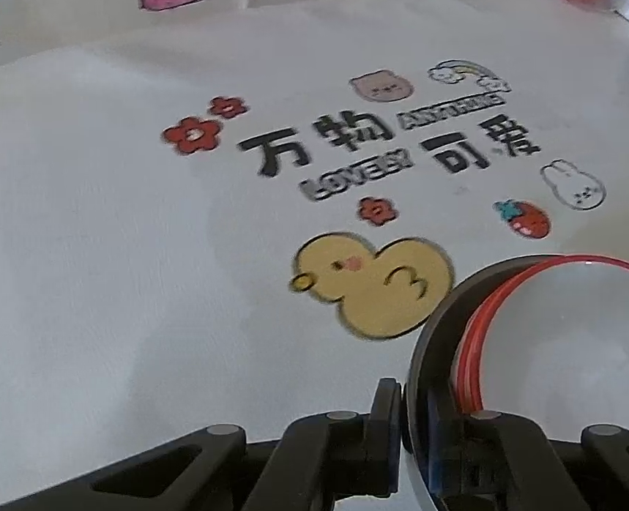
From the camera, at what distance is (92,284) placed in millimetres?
218

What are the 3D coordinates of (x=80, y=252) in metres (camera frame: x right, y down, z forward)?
(-0.104, -0.001, 0.227)

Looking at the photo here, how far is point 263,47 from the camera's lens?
1.138 ft

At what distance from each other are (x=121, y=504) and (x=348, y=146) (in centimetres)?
24.3

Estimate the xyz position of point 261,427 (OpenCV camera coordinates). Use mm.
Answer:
(-20, 60, 187)

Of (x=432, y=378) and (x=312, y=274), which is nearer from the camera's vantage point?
(x=432, y=378)

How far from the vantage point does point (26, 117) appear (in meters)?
0.279

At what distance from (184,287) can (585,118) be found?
11.57 inches

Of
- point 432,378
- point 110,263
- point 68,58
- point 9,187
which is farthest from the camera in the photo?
point 68,58

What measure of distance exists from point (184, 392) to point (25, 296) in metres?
0.084

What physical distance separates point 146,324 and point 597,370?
0.164m

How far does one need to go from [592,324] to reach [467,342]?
0.157 ft

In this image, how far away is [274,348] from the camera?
0.683 ft

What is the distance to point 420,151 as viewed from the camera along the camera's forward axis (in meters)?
0.296

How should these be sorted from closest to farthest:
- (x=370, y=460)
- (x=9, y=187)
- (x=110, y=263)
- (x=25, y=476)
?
(x=370, y=460)
(x=25, y=476)
(x=110, y=263)
(x=9, y=187)

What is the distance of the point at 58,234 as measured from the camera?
0.232 metres

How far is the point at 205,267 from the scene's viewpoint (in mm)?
229

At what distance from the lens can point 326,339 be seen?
0.214 metres

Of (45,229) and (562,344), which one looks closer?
(562,344)

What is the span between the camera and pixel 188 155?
0.272 meters

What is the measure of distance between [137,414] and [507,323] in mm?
131

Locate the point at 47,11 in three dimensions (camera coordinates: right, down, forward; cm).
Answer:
(-18.1, -15.5, 30.2)
